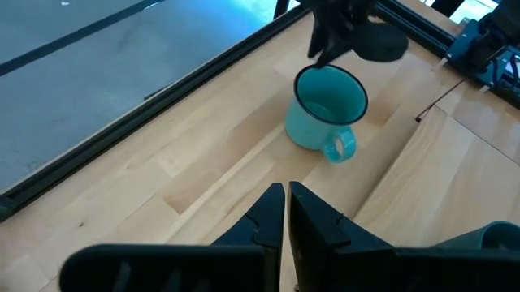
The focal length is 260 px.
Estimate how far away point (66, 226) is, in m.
0.332
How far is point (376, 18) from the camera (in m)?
0.668
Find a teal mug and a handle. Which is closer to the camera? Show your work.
Teal mug: at (329, 105), depth ≈ 43.8 cm
Handle: at (338, 150), depth ≈ 38.7 cm
Comparison: 38.7 < 43.8
Answer: handle
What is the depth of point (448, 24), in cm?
69.5
